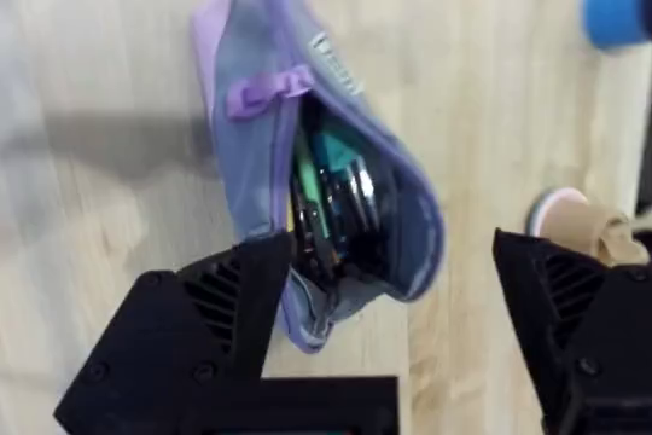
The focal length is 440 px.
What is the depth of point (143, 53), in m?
0.260
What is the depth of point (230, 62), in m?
0.241
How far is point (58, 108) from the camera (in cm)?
24.8
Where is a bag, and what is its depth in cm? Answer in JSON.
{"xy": [286, 106], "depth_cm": 21.4}
